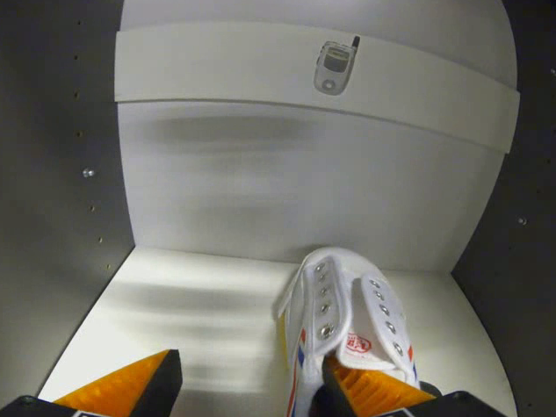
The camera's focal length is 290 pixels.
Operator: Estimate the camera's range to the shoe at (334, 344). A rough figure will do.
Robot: about 0.12 metres
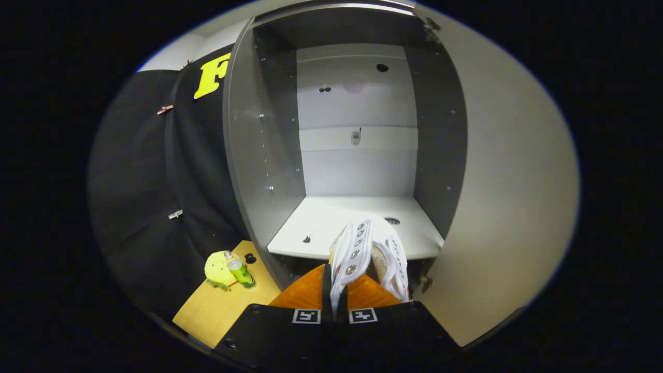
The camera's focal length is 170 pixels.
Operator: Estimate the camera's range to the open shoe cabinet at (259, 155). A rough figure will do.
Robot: about 0.28 metres
